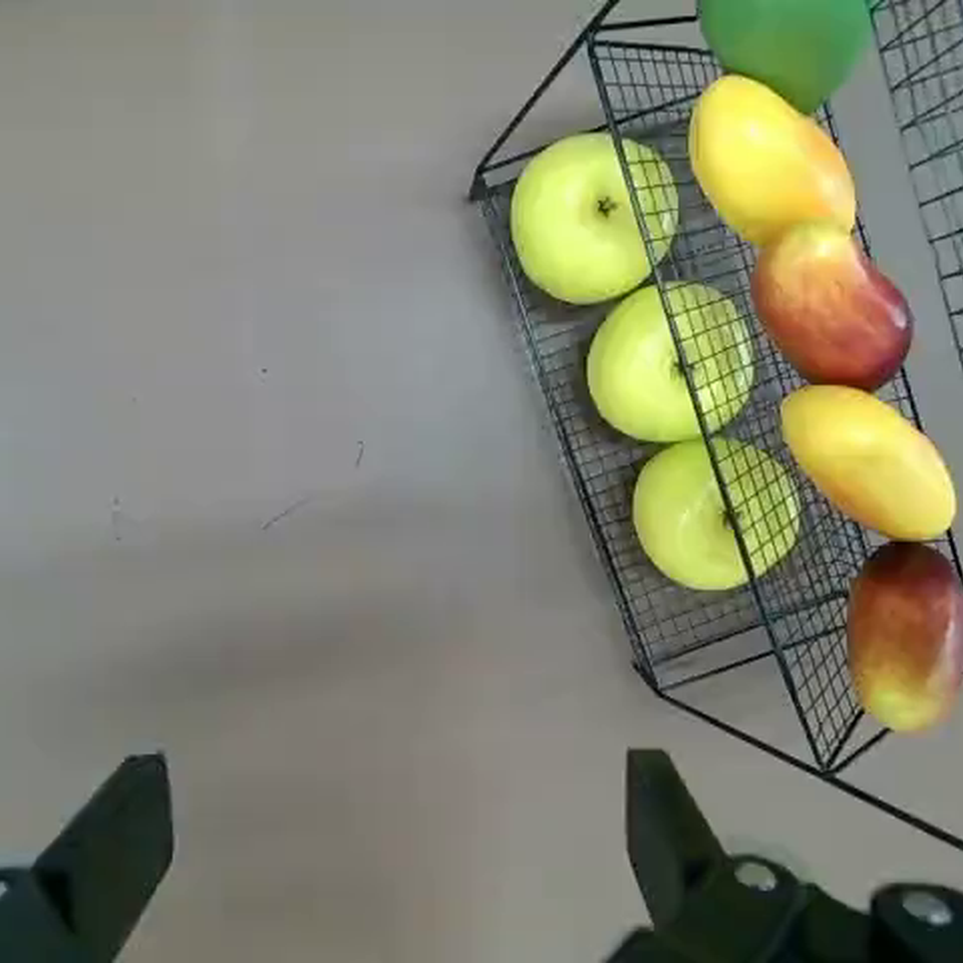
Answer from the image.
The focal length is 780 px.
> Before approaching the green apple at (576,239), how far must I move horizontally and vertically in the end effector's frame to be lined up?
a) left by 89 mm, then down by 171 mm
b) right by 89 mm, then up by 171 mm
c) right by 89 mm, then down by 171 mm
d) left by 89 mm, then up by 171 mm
b)
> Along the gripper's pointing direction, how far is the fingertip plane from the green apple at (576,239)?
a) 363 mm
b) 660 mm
a)
